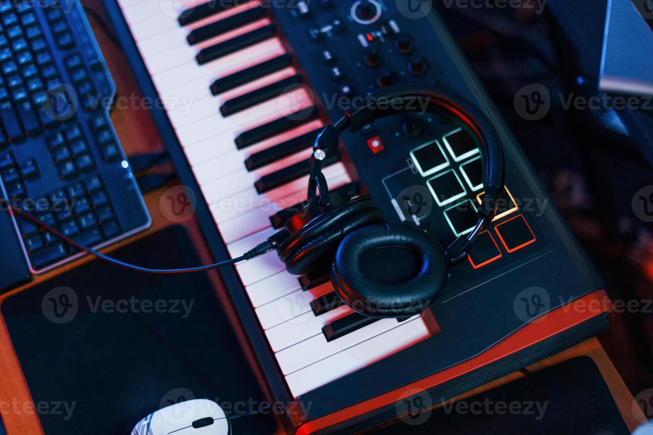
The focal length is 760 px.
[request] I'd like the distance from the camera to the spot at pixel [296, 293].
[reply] 721 mm
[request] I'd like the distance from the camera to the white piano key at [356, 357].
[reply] 701 mm
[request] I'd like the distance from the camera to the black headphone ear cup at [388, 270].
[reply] 655 mm
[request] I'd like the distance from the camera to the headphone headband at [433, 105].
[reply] 712 mm
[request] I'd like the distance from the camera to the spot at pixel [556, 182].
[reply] 952 mm
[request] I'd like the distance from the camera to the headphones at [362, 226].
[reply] 664 mm
